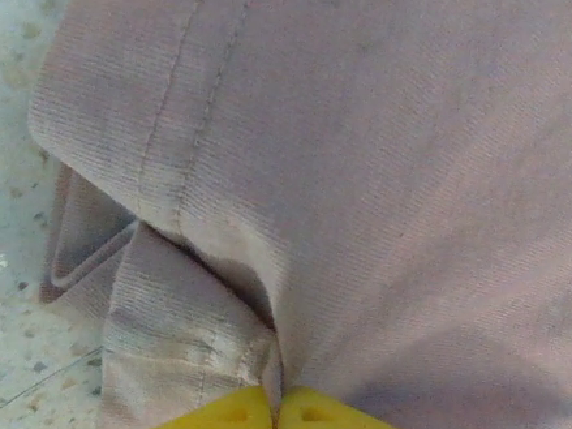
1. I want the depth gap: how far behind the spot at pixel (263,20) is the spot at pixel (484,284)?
around 3.3 cm
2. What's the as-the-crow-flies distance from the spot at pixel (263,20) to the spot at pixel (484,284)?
around 7.7 cm
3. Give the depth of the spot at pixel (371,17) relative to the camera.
around 9.2 cm
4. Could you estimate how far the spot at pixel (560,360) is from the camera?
around 13.5 cm
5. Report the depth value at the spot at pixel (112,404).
around 10.6 cm
